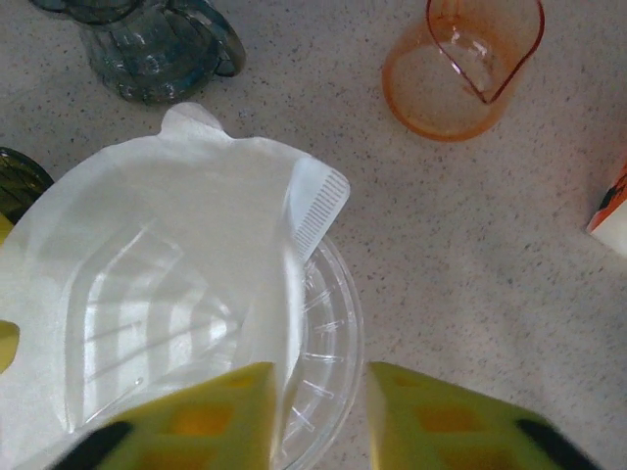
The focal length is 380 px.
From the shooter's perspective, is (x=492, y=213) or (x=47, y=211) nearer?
(x=47, y=211)

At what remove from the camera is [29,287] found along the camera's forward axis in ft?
0.37

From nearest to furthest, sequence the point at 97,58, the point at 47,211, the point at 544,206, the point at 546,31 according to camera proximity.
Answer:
the point at 47,211 → the point at 97,58 → the point at 544,206 → the point at 546,31

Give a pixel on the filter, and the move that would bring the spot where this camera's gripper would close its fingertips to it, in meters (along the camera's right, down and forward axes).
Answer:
(176,245), offset (-0.053, -0.032, 0.050)

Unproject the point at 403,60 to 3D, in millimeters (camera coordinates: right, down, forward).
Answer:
(75, -153, 325)

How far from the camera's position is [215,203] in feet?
0.42

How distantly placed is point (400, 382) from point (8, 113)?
1.260 feet

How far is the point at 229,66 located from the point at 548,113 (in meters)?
0.26

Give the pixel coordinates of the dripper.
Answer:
(329, 332)

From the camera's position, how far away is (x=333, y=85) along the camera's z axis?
1.057 feet

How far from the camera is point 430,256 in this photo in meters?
0.30

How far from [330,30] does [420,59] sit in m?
0.08

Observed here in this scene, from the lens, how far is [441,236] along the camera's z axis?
0.998 feet

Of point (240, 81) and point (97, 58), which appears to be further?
point (240, 81)

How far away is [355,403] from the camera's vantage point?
28.5 centimetres

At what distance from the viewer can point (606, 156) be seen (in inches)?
12.44

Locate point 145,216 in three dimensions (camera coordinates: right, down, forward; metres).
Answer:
(-0.058, -0.008, 0.130)

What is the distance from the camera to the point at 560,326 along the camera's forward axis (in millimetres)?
295
